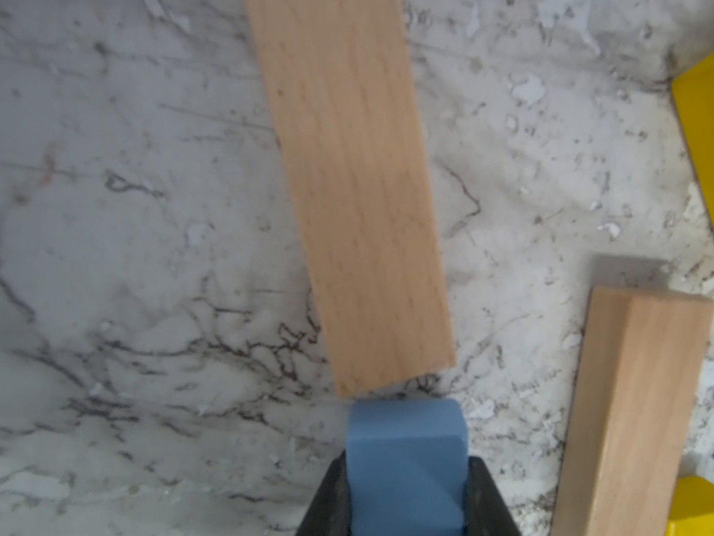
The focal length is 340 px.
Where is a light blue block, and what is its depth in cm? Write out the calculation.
Position in the image: (405, 438)
Endpoints: (350, 488), (464, 488)
Size in pixels = 464 - 350 = 114 px
Physical size ~ 2.7 cm
Depth = focal length * physical size / size in pixels = 340 * 2.7 / 114 = 8.1 cm
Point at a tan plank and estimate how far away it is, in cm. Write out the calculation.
Position in the image: (326, 16)
Endpoints: (288, 181), (423, 150)
Size in pixels = sqrt((423 - 288)**2 + (181 - 150)**2) = 139 px
Physical size ~ 2.9 cm
Depth = focal length * physical size / size in pixels = 340 * 2.9 / 139 = 7.1 cm
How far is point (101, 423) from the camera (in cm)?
8.3
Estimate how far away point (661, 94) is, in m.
0.099
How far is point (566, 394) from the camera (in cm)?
10.9
